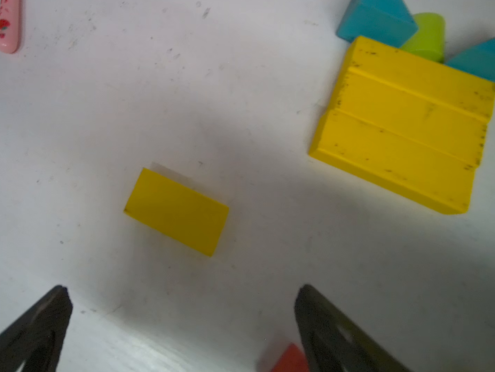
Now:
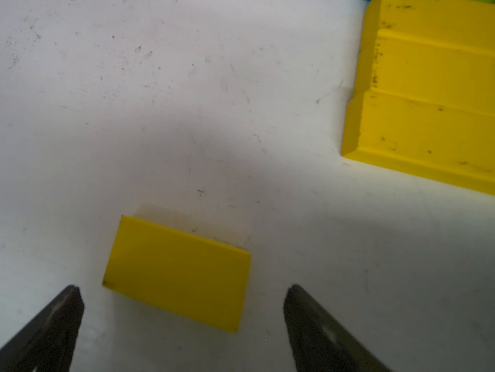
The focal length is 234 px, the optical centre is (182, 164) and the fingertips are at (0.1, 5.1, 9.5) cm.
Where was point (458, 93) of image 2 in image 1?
[396, 122]
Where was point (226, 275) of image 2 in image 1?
[210, 218]
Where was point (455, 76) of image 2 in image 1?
[396, 109]
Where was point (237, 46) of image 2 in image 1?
[245, 61]
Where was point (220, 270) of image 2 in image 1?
[207, 214]
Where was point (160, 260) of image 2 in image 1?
[167, 201]
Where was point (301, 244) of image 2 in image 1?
[267, 211]
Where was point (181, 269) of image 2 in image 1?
[180, 209]
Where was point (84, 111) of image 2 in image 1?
[122, 90]
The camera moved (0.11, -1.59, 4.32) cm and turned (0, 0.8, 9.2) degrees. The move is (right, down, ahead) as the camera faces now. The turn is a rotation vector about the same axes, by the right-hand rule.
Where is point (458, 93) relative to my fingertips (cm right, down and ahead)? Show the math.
In image 1: (396, 122)
Lens distortion: small
With the camera's turn undone = (396, 122) rotated by (0, -0.8, -9.2) degrees = (381, 90)
Parallax in x = 381 − 458 = -77 px
Pixels from centre = 381 − 182 = 199 px
Depth = (focal length × move right − pixels from centre × move ahead) / parallax = (234 × 0.11 − 199 × 4.32) / (-77) = (25.74 − 859.68) / (-77) = -833.94 / (-77) = 10.8 cm
Right of the camera ≈ 12.8 cm
Down from the camera ≈ -3.1 cm
Offset = (right, down, depth) − fingertips = (12.8, -3.1, 10.8) − (0.1, 5.1, 9.5) = (12.7, -8.2, 1.3) cm
Between the fingers? no
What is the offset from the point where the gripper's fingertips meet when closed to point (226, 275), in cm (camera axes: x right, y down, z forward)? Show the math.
In image 1: (210, 218)
Lens distortion: small
With the camera's turn undone = (210, 218) rotated by (0, -0.8, -9.2) degrees = (215, 213)
Parallax in y = 213 − 275 = -62 px
Pixels from centre = 213 − 164 = 49 px
Depth = (focal length × move down − pixels from centre × move ahead) / parallax = (234 × (-1.59) − 49 × 4.32) / (-62) = (-372.06 − 211.68) / (-62) = -583.74 / (-62) = 9.4 cm
Right of the camera ≈ 1.8 cm
Down from the camera ≈ 4.1 cm
Offset = (right, down, depth) − fingertips = (1.8, 4.1, 9.4) − (0.1, 5.1, 9.5) = (1.7, -1.0, -0.1) cm
Between the fingers? yes
